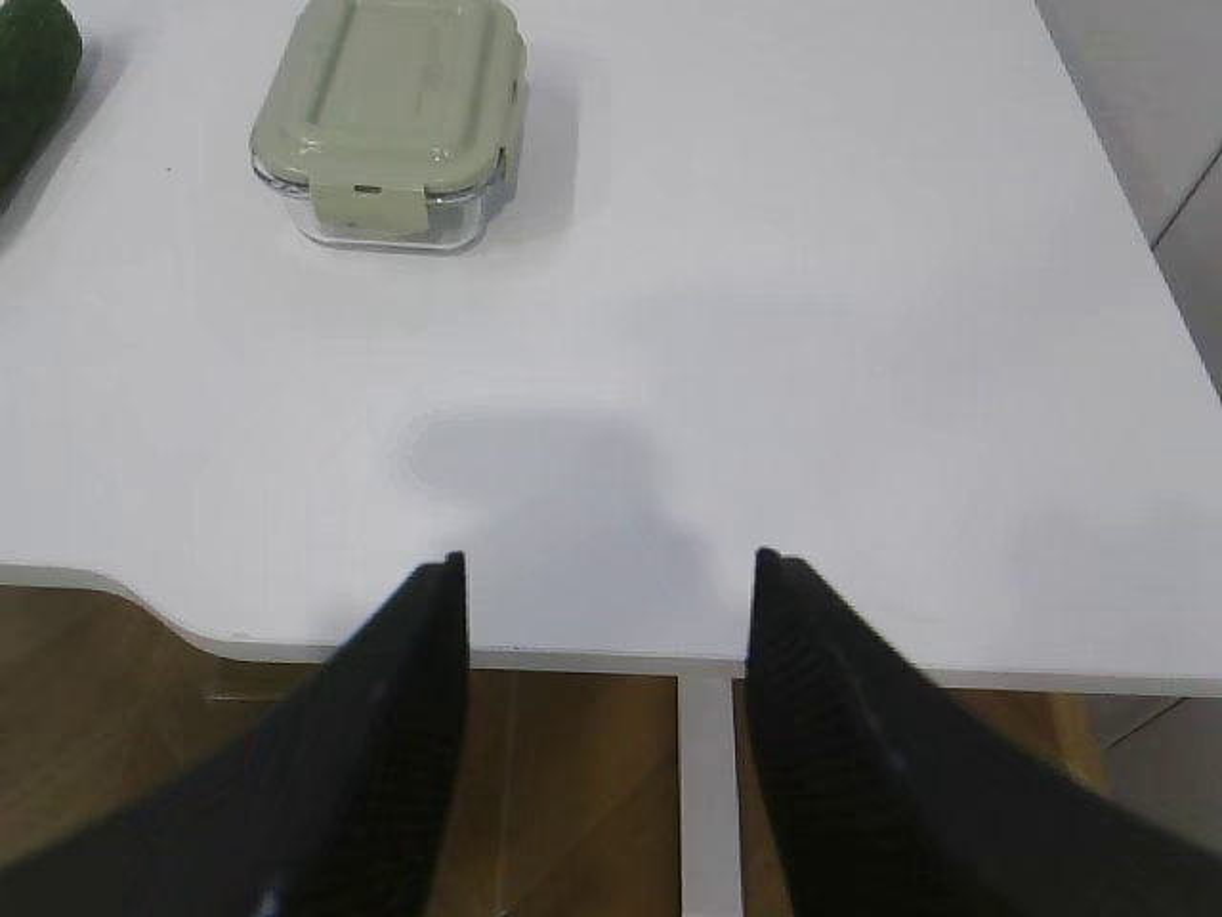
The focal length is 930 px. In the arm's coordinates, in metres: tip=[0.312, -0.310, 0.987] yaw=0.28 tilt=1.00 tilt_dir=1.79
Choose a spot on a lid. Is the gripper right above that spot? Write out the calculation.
Lid: pixel (392, 96)
Spot straight below the gripper: (537, 859)
Error right in the picture ≈ -0.067 m
Error up in the picture ≈ 0.276 m
Picture right, in the arm's axes = (cos(yaw), sin(yaw)) = (cos(0.28), sin(0.28)) = (0.961, 0.276)
Picture up, in the arm's axes = (-sin(yaw), cos(yaw)) = (-0.276, 0.961)
Move = error right × picture right + error up × picture up = -0.067 × (0.961, 0.276) + 0.276 × (-0.276, 0.961) = (-0.141, 0.247) m
Goal = tip + move = (0.312, -0.310) + (-0.141, 0.247) = (0.171, -0.063) m
Distance to move = √((-0.141)² + 0.247²) = 0.284 m
Lined up (within 0.02 m)? 0.284 ≥ 0.02, so no
